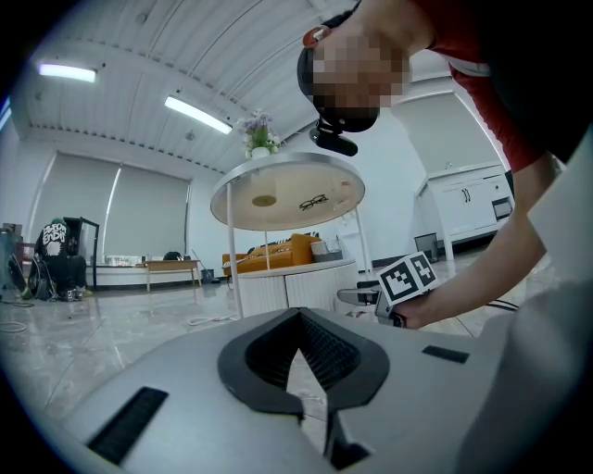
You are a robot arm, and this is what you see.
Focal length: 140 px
Input: How far is the spot at pixel (x=369, y=233) from where the picture was taken?
Output: 1.72m
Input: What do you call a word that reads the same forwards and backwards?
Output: A palindrome.
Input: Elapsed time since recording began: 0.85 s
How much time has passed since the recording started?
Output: 0.85 s have passed since recording began.
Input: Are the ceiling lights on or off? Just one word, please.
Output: On
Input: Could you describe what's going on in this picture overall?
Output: In a bright room with a shiny tiled floor, a person in a red top and headgear leans over while holding a device with black-and-white square markers. A round table with flowers and a pair of glasses stands in the middle, with an orange sofa behind it. Another person in dark clothes sits far off to the left.
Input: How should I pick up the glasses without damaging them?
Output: Gently by the frame, avoiding the lenses.
